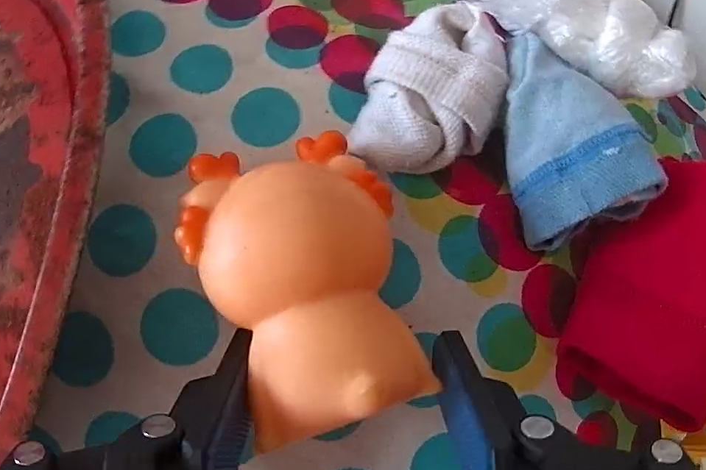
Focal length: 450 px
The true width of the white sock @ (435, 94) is 5 cm.
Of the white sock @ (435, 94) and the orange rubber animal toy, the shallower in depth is the orange rubber animal toy.
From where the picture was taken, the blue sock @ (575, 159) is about 13 cm away.
